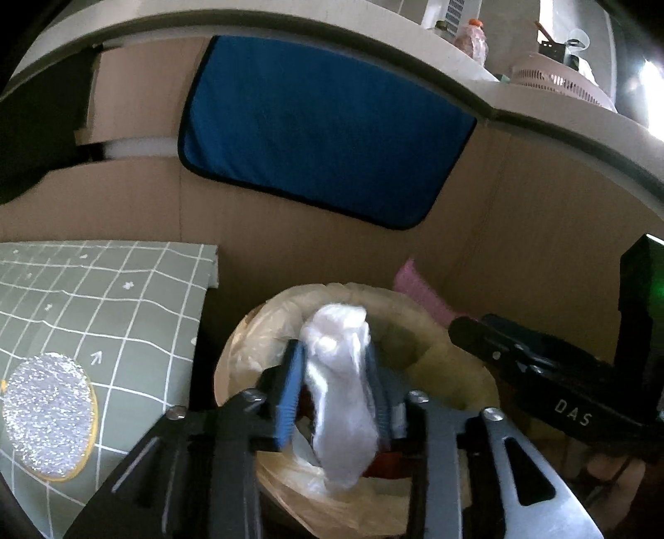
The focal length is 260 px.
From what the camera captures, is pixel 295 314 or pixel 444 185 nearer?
pixel 295 314

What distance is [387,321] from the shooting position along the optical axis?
27.2 cm

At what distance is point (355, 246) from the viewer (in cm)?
39.0

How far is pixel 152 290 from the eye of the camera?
0.721 feet

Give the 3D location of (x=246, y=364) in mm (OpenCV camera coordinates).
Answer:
(-58, 57, 157)

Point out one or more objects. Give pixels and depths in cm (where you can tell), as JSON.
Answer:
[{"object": "blue cloth", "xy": [324, 133], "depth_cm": 26.9}, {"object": "crumpled white tissue", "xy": [340, 390]}, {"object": "green gridded tabletop", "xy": [104, 299]}, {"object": "round silver foil lid", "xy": [48, 415]}]

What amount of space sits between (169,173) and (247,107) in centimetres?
12.5

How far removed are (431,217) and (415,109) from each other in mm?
178

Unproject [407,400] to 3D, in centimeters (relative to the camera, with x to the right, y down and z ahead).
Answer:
(2.5, 4.1, 7.7)

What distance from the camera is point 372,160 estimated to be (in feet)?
1.001

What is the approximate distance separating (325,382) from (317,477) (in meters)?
0.058

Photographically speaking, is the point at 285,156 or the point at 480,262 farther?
the point at 480,262

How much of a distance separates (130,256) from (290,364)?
0.286m

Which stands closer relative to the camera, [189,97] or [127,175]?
[189,97]

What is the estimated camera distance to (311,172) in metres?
0.297

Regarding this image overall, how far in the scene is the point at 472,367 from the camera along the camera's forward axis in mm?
216

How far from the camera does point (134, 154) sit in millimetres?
218

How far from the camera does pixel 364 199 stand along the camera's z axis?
0.338 meters
